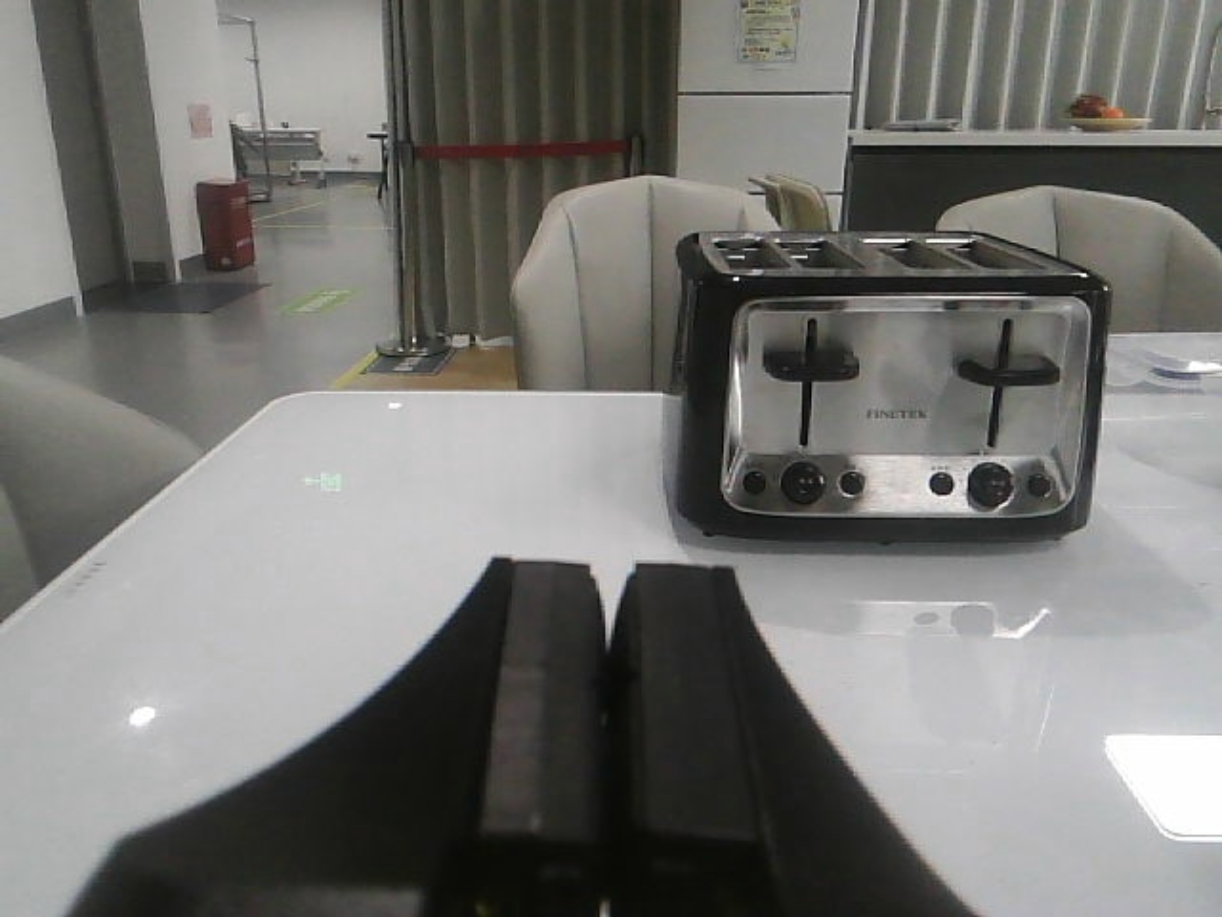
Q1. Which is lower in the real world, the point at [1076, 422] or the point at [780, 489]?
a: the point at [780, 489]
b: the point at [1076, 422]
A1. a

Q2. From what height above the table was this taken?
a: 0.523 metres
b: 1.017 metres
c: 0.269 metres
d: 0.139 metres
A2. c

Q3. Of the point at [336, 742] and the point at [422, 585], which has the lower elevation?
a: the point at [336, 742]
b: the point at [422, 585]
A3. b

